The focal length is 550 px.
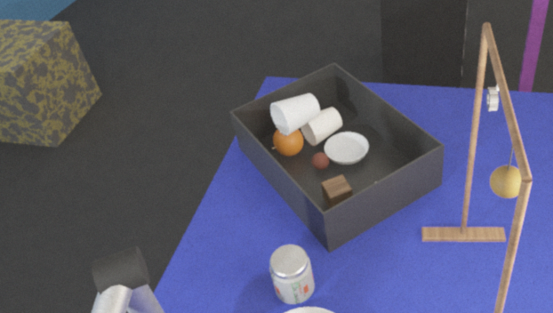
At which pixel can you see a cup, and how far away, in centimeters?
(322, 126), 129.5 centimeters

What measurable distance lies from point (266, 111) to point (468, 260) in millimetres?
589

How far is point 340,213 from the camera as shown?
1048mm

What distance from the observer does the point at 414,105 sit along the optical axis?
139.3cm

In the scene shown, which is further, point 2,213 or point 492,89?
point 2,213

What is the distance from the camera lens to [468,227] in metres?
1.080

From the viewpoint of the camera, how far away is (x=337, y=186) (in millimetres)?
1158

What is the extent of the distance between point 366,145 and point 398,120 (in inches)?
4.05

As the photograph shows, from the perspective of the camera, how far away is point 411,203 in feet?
3.804

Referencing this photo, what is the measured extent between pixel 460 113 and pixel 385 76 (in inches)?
54.77

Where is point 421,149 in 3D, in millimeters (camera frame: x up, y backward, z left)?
(15, -1183, -319)

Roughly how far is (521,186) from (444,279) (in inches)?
20.24

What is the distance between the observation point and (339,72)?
4.490ft

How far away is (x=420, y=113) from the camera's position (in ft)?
4.483

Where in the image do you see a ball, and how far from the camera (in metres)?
[505, 181], 0.626 metres

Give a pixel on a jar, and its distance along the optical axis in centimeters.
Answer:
(292, 274), 97.0 centimeters

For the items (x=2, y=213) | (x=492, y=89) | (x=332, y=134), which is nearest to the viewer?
(x=492, y=89)

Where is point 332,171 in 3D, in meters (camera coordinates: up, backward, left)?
(-0.034, -1.265, -0.129)

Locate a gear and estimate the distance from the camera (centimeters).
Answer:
(492,99), 68.2 centimeters

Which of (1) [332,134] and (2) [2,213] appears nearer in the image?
(1) [332,134]

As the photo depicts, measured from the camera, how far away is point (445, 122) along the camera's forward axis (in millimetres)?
1328
